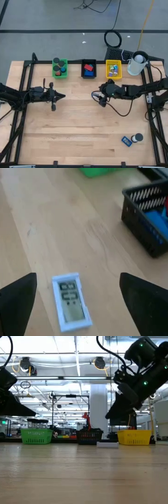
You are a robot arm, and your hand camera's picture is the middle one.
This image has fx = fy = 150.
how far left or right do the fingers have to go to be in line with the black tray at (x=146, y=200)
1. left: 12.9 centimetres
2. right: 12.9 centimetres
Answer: 2
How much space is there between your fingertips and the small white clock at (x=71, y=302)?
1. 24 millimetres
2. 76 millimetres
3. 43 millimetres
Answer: 2
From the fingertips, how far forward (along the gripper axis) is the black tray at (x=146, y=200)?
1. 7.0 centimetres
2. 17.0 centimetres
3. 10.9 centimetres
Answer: 2
